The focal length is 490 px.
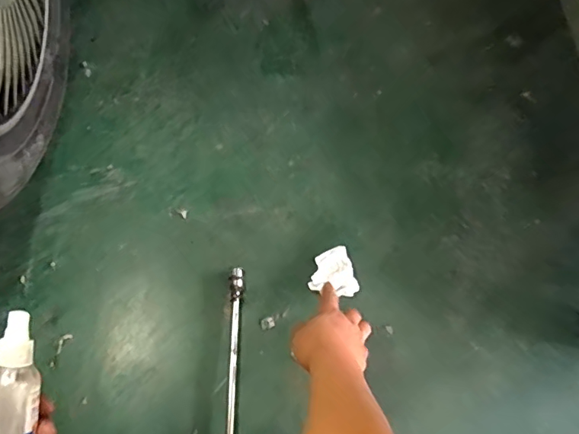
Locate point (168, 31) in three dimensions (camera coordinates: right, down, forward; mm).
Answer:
(-228, -339, 925)

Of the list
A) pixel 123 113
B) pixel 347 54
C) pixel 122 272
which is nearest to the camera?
pixel 122 272

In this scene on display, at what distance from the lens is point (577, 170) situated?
0.876 meters

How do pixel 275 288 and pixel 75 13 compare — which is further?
pixel 75 13

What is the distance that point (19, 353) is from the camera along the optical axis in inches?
13.79

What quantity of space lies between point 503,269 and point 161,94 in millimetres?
630

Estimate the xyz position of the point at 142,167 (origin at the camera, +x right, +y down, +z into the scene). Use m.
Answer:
(-0.250, -0.082, 0.817)

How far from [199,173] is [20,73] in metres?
0.307

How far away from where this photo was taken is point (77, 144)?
81.7cm

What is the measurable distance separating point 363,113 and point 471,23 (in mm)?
271

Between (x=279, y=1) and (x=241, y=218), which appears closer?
(x=241, y=218)

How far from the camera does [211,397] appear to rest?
0.683 metres

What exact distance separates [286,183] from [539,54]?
19.59 inches

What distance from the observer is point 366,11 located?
38.60 inches

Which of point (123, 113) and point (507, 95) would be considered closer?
point (123, 113)

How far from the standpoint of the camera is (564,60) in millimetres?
956

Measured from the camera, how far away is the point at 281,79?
91.1 centimetres

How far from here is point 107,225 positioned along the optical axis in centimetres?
77.0

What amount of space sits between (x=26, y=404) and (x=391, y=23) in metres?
0.885

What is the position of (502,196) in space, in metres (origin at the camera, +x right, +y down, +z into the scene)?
(0.329, -0.028, 0.857)

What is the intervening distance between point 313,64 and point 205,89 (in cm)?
19.8

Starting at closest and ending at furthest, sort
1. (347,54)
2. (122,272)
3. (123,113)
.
(122,272), (123,113), (347,54)

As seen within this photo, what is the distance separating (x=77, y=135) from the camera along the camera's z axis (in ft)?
2.704
